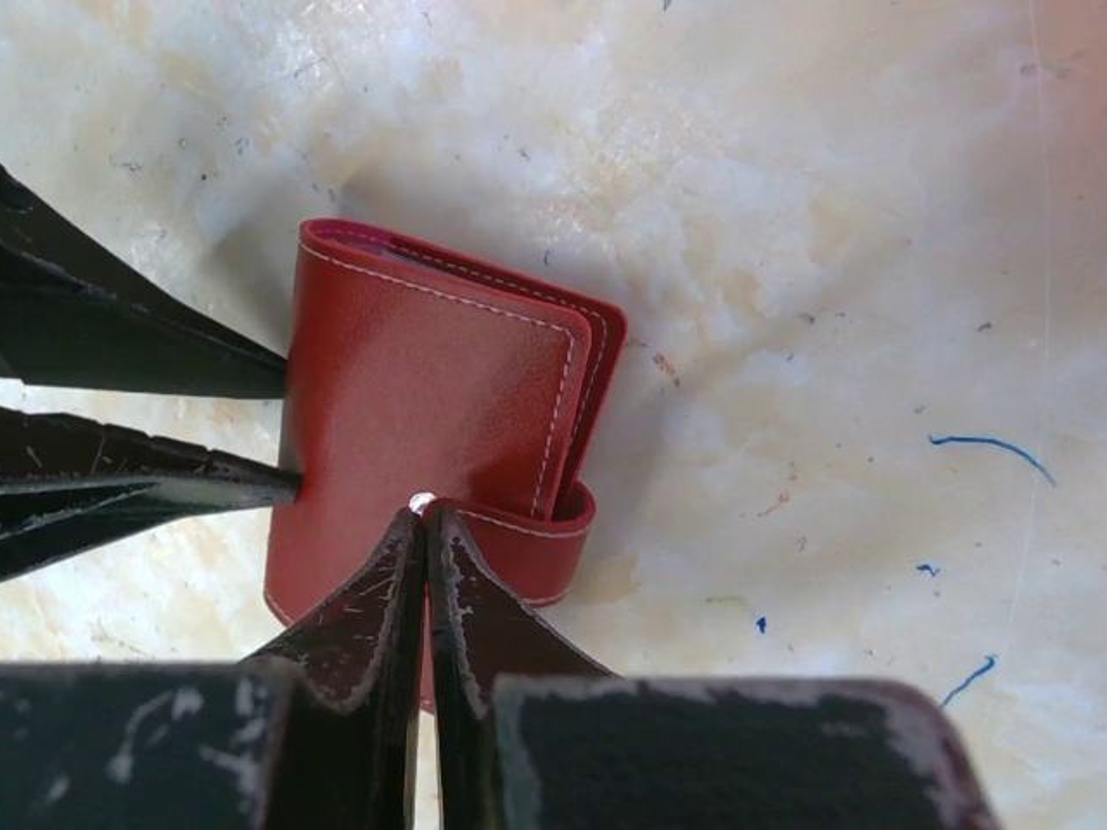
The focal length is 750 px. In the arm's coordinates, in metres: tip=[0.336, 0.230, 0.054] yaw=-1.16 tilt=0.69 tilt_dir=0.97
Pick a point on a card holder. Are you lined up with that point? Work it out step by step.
Card holder: at (455, 355)
Going straight down, the gripper lands at: (452, 501)
Gap right in the image ≈ 0.001 m
Gap up in the image ≈ 0.032 m
Image right, in the arm's axes = (cos(yaw), sin(yaw)) = (cos(-1.16), sin(-1.16)) = (0.399, -0.917)
Image up, in the arm's axes = (-sin(yaw), cos(yaw)) = (0.917, 0.399)
Move = gap right · image right + gap up · image up = 0.001 · (0.399, -0.917) + 0.032 · (0.917, 0.399) = (0.030, 0.012) m
Target = tip + move = (0.336, 0.230) + (0.030, 0.012) = (0.366, 0.242) m
Length of the move = √(0.030² + 0.012²) = 0.032 m
Lined up (within 0.02 m)? 0.032 ≥ 0.02, so no
